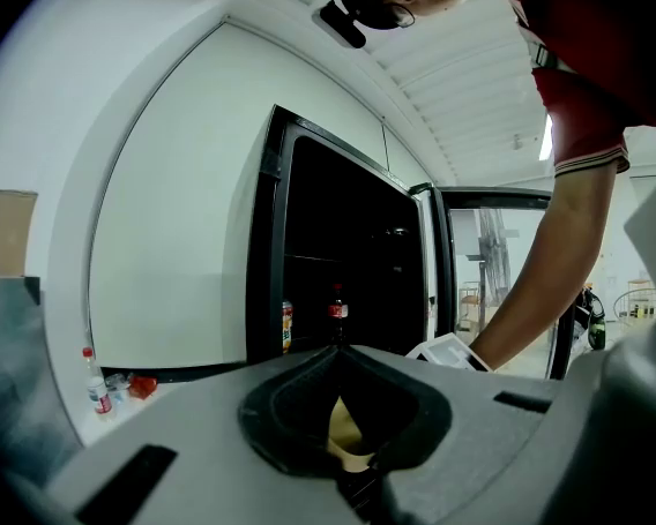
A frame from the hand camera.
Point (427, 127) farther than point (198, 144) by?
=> 1.257 meters.
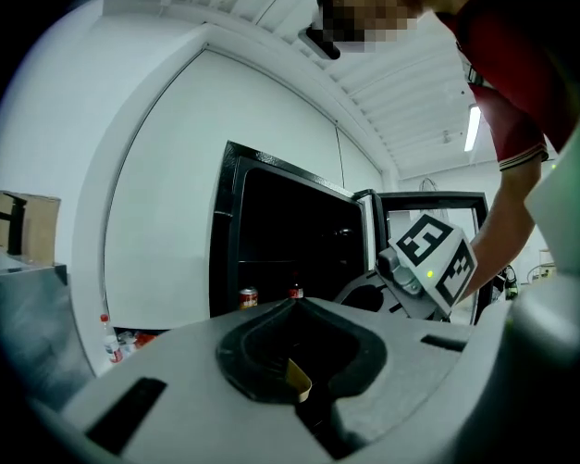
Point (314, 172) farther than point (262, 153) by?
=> 0.960 meters.
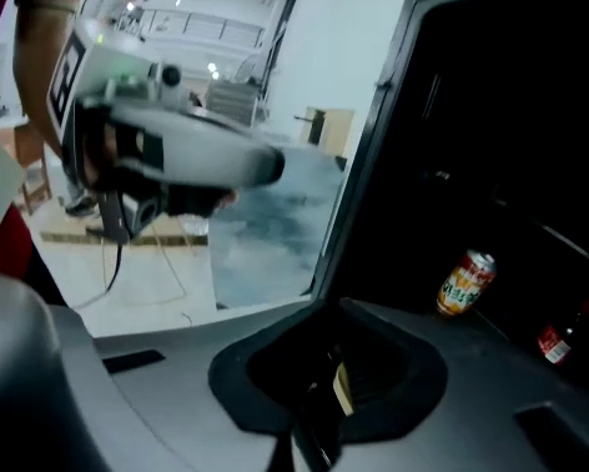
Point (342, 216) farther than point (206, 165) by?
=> 0.110 meters.
